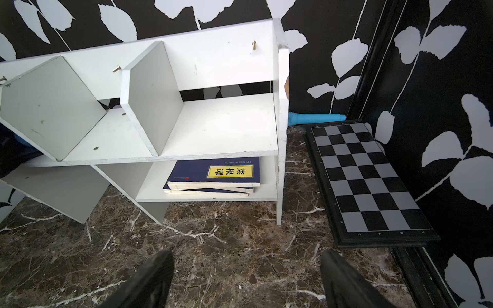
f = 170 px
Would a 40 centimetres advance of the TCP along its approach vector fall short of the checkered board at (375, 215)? No.
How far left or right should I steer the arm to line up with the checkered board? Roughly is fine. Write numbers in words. Right twenty-eight centimetres.
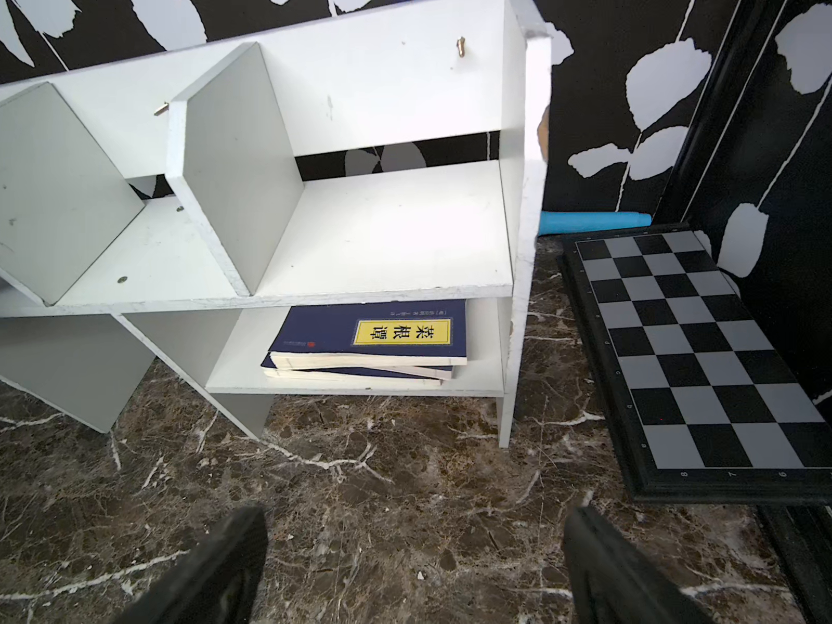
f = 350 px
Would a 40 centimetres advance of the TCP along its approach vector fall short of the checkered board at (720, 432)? No.
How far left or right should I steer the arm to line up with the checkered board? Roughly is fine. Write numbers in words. Right thirty centimetres.
